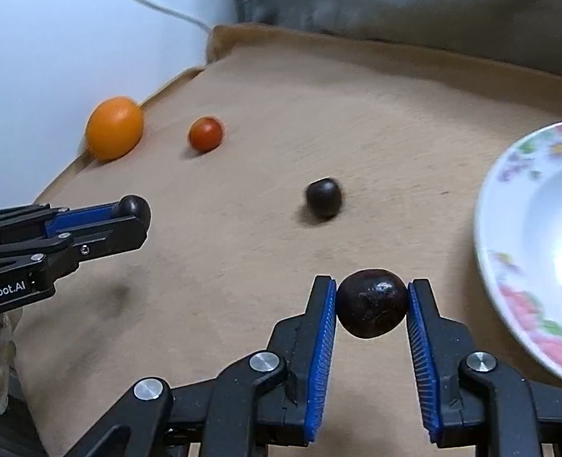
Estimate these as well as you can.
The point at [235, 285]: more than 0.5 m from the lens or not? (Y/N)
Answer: N
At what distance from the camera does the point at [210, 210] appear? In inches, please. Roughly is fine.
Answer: About 11 in
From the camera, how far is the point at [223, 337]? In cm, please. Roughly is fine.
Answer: About 21 cm
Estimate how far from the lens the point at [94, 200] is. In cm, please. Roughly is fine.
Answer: About 36 cm
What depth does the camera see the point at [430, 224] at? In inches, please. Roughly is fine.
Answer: About 8 in
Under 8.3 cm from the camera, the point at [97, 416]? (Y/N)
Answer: N
